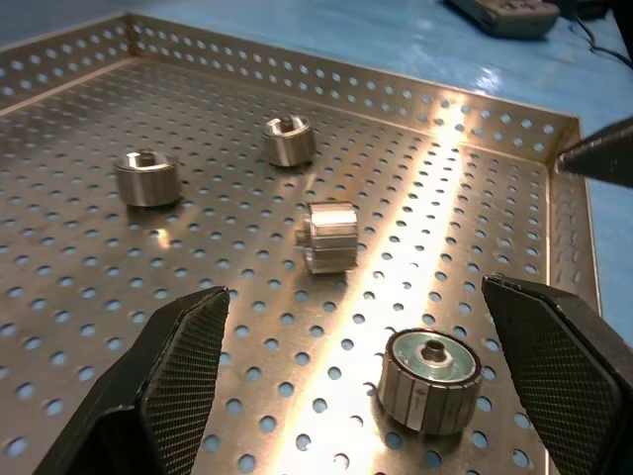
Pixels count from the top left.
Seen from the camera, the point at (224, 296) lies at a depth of 4.0 inches.
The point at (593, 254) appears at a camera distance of 7.1 inches.
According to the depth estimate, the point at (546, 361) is 3.0 inches from the camera.
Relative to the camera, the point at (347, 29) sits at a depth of 18.3 inches.
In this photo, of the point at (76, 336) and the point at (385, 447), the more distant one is the point at (76, 336).
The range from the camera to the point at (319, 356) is 6.9 inches.
